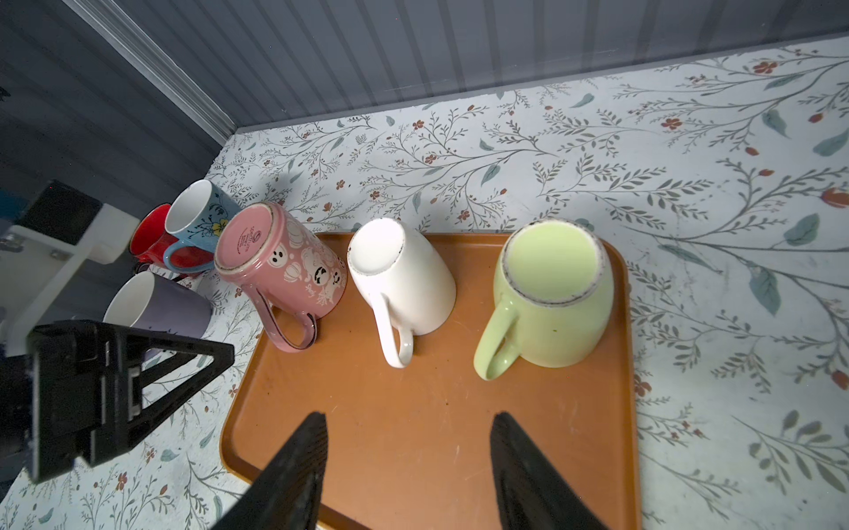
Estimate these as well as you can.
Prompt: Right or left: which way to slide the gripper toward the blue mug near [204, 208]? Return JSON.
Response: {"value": "left"}

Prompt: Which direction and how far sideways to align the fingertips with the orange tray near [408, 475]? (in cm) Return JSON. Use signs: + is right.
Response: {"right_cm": -0.4}

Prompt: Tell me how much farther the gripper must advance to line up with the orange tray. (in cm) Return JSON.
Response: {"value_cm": 8.5}

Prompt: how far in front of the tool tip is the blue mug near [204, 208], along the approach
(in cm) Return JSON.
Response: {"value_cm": 30.0}

